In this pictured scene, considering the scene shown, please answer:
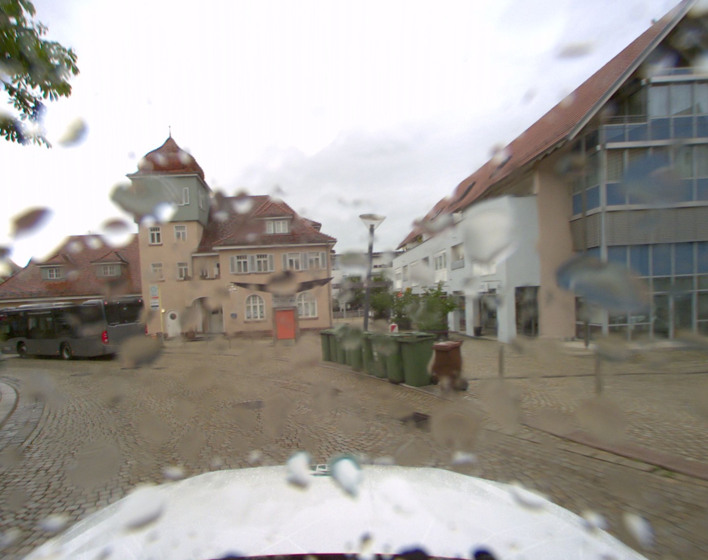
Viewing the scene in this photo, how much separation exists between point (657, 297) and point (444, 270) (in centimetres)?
1270

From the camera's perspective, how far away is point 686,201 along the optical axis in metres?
19.0

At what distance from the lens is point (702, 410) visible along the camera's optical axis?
18.2 feet

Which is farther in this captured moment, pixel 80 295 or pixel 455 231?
pixel 80 295

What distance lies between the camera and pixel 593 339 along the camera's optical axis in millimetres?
19578

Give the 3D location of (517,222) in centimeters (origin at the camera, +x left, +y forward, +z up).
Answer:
(-809, 2080, 277)

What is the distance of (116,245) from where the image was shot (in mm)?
36053

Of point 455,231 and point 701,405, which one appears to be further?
point 455,231

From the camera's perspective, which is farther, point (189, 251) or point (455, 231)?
point (189, 251)

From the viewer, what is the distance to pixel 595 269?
63.7ft

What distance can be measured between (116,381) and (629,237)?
70.4 ft

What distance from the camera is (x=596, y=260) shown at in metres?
19.4

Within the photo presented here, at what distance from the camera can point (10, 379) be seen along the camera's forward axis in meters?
12.4

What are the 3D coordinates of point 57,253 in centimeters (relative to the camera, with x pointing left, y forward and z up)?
(2808, 3474, 246)

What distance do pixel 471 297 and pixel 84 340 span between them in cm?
2206

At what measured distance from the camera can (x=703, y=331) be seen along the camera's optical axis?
21746 mm

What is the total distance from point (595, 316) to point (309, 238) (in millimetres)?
19008

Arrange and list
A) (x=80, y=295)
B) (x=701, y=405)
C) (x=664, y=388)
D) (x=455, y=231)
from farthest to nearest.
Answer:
(x=80, y=295) > (x=455, y=231) > (x=664, y=388) > (x=701, y=405)

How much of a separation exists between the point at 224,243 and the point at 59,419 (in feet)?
79.2

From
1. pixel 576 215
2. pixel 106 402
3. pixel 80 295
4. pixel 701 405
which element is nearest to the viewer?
pixel 701 405

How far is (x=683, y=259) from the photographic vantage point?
19.0m

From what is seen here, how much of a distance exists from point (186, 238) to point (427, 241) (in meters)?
20.6

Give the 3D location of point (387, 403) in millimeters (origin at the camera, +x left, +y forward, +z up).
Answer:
(-583, 7107, -2267)
